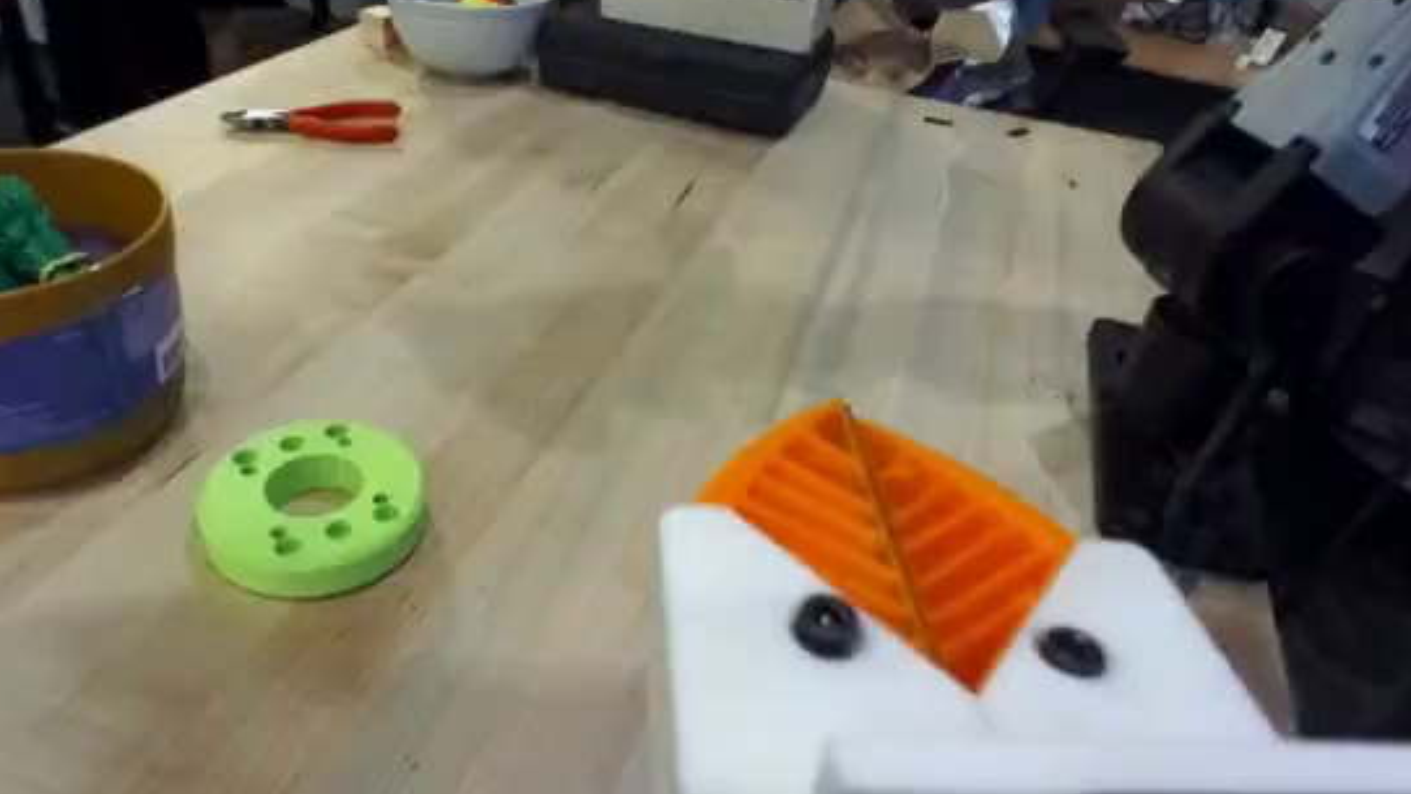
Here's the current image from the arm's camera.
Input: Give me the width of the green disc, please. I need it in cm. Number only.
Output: 8.7
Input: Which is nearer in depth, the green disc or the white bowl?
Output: green disc
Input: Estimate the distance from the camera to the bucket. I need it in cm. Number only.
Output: 35.4
